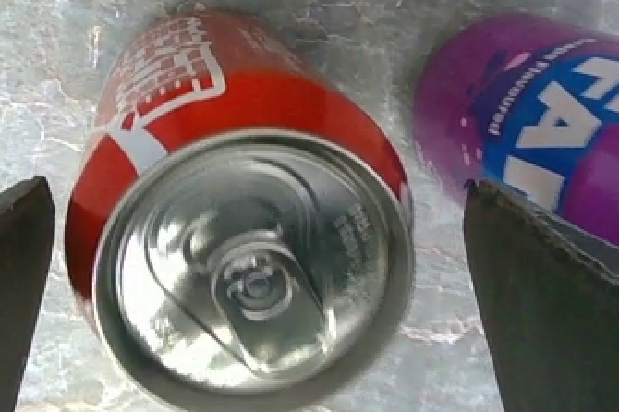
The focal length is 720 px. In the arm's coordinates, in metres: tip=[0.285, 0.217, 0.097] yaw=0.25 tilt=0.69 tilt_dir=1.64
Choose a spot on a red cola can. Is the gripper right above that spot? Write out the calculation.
Red cola can: pixel (239, 250)
Where the gripper would land: (257, 205)
Offset right in the image ≈ -0.007 m
Offset up in the image ≈ 0.004 m
Image right, in the arm's axes = (cos(yaw), sin(yaw)) = (cos(0.25), sin(0.25)) = (0.969, 0.247)
Image up, in the arm's axes = (-sin(yaw), cos(yaw)) = (-0.247, 0.969)
Move = offset right × image right + offset up × image up = -0.007 × (0.969, 0.247) + 0.004 × (-0.247, 0.969) = (-0.008, 0.002) m
Goal = tip + move = (0.285, 0.217) + (-0.008, 0.002) = (0.277, 0.219) m
Length of the move = √((-0.008)² + 0.002²) = 0.008 m
Lined up (within 0.02 m)? 0.008 < 0.02, so yes
